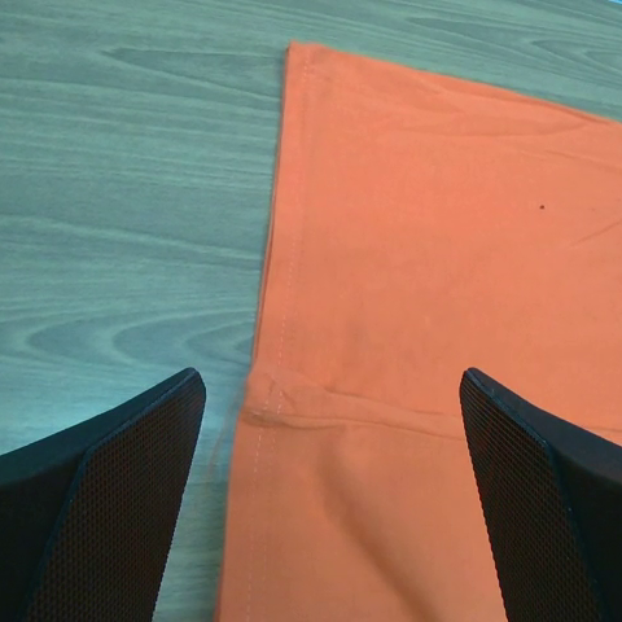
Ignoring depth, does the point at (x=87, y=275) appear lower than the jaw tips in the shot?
No.

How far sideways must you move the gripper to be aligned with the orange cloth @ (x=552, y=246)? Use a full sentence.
Lining my fingers up with the orange cloth @ (x=552, y=246) takes a sideways move of 0.133 m to the right.

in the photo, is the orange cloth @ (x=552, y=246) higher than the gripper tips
Yes.

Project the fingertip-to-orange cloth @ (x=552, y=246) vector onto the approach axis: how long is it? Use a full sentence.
The forward distance from the fingertips along the gripper's axis to the orange cloth @ (x=552, y=246) is 0.156 m.

